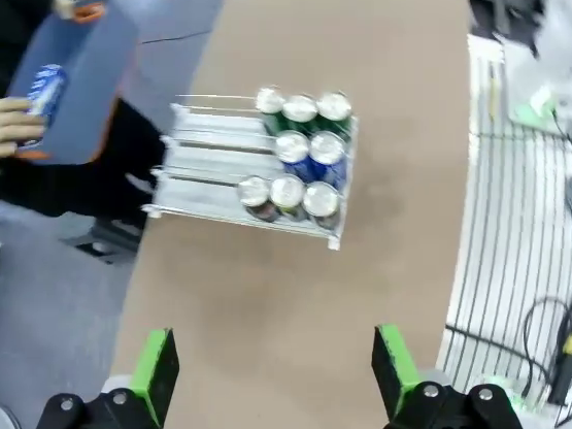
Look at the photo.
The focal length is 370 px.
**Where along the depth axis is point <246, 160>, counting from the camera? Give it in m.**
0.706

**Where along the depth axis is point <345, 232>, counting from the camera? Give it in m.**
0.646

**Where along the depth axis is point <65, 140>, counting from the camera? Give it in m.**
0.449

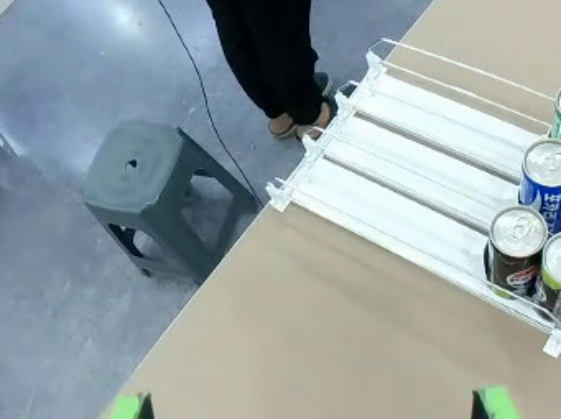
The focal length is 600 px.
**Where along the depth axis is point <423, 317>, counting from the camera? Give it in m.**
0.608

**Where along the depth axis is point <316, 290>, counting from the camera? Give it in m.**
0.660

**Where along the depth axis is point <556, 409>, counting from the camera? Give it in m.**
0.520

